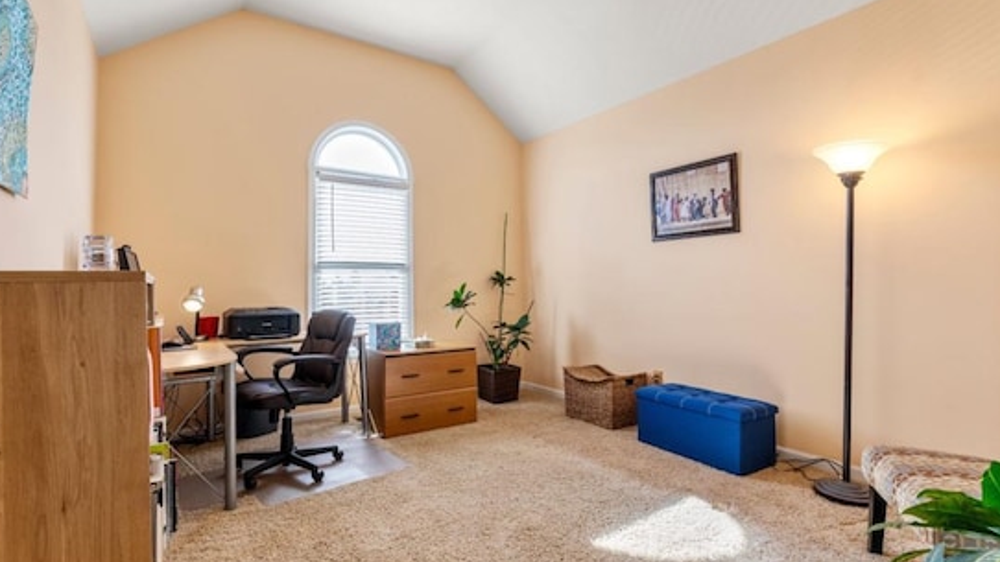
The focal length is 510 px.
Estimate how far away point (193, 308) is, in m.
3.391
